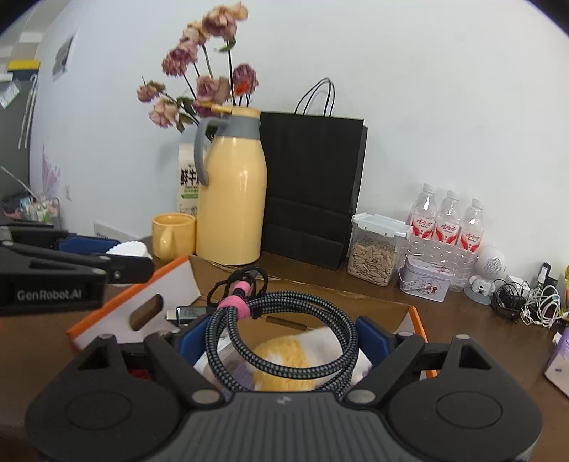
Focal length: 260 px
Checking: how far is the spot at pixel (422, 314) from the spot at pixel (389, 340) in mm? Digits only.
399
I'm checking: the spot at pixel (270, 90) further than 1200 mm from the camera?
no
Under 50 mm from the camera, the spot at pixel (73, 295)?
no
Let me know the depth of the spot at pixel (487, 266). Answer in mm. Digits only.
482
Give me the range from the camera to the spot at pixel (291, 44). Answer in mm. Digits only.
547
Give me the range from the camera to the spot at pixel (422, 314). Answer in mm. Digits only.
437
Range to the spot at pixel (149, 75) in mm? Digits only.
741
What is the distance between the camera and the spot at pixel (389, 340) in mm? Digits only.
105
